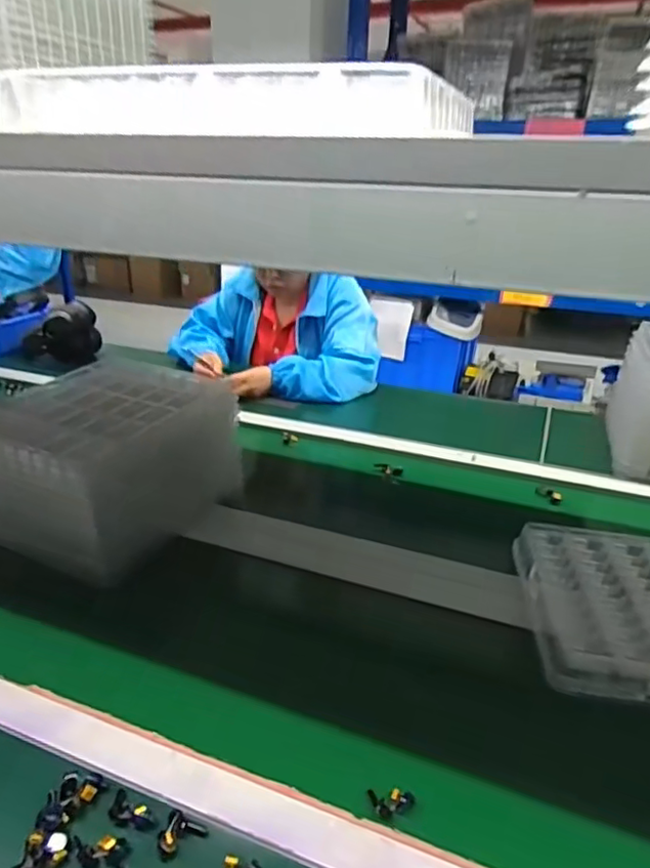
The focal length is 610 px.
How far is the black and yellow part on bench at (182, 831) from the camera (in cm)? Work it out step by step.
Edge pixels: (160, 858), (206, 829)
Real size ≈ 4.1 cm
Apparent size = √((206 - 160)² + (858 - 829)²) = 54 px
Distance = focal length × real size / apparent size = 610 × 4.1 / 54 = 46.3 cm
